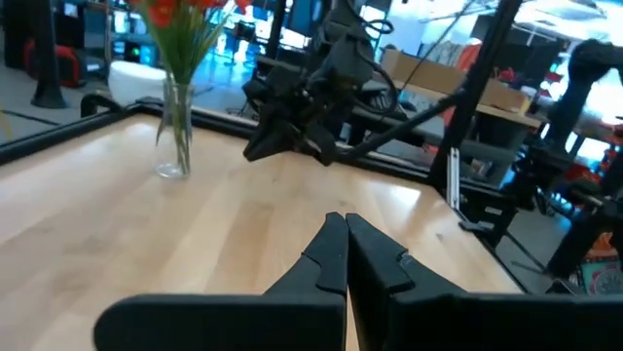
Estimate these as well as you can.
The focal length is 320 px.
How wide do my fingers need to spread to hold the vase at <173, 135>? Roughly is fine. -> 0.05 m.
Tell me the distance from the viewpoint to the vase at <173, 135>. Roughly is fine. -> 0.47 m.
